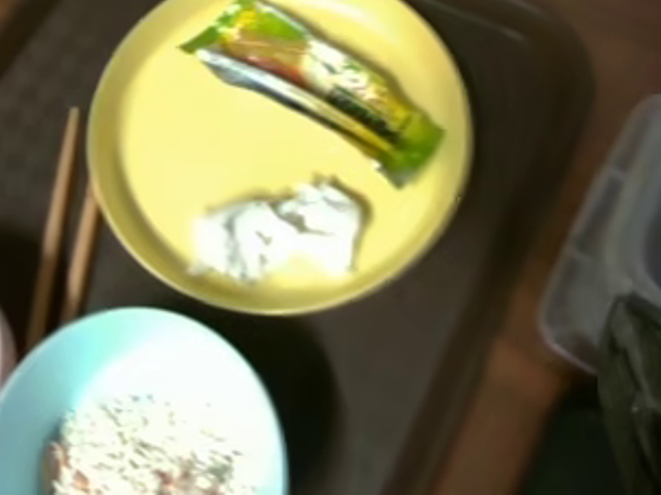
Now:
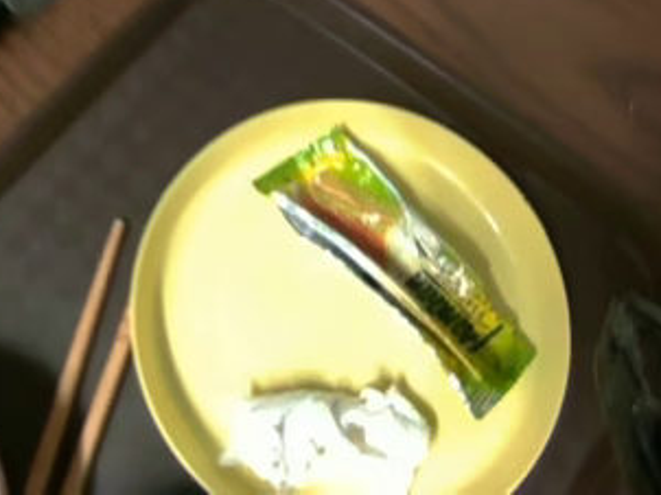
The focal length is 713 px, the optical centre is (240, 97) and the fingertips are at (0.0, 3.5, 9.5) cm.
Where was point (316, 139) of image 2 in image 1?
[227, 5]
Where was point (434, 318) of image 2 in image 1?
[350, 119]
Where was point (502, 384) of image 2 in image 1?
[418, 160]
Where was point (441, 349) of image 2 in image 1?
[361, 144]
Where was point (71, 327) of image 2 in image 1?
[47, 197]
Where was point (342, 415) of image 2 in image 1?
[281, 207]
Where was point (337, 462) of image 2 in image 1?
[282, 245]
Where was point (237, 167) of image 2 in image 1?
[165, 41]
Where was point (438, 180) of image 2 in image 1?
[339, 15]
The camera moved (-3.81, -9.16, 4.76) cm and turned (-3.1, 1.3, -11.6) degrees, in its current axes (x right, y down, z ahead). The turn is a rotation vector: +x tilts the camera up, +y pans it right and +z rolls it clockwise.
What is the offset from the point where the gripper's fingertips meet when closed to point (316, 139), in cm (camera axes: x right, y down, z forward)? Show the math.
In image 1: (227, 5)
Lens distortion: small
Corrected for the turn = (227, 5) rotated by (3.1, -1.3, 11.6) degrees = (234, -37)
Disparity in y = -37 - 139 = -176 px
Pixels from centre = -37 - 97 = -134 px
Depth = (focal length * move down - pixels from centre * move ahead) / disparity = (713 * (-9.16) - (-134) * 4.76) / (-176) = (-6531.08 - (-637.84)) / (-176) = -5893.24 / (-176) = 33.5 cm
Right of the camera = (x - centre x) * depth / focal length = (316 - 240) * 33.5 / 713 = 3.6 cm
Down from the camera = (y - centre y) * depth / focal length = (139 - 97) * 33.5 / 713 = 2.0 cm
From the fingertips = (right, down, depth) - fingertips = (3.6, 2.0, 33.5) - (0.0, 3.5, 9.5) = (3.6, -1.5, 24.0) cm
Is that point where the fingertips would close? no
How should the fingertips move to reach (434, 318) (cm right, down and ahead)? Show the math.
In image 1: (350, 119)
Lens distortion: small
Corrected for the turn = (350, 119) rotated by (3.1, -1.3, 11.6) degrees = (331, 101)
Disparity in y = 101 - 318 = -217 px
Pixels from centre = 101 - 97 = 4 px
Depth = (focal length * move down - pixels from centre * move ahead) / disparity = (713 * (-9.16) - 4 * 4.76) / (-217) = (-6531.08 - 19.04) / (-217) = -6550.12 / (-217) = 30.2 cm
Right of the camera = (x - centre x) * depth / focal length = (434 - 240) * 30.2 / 713 = 8.2 cm
Down from the camera = (y - centre y) * depth / focal length = (318 - 97) * 30.2 / 713 = 9.4 cm
From the fingertips = (right, down, depth) - fingertips = (8.2, 9.4, 30.2) - (0.0, 3.5, 9.5) = (8.2, 5.9, 20.7) cm
Is that point where the fingertips would close? no
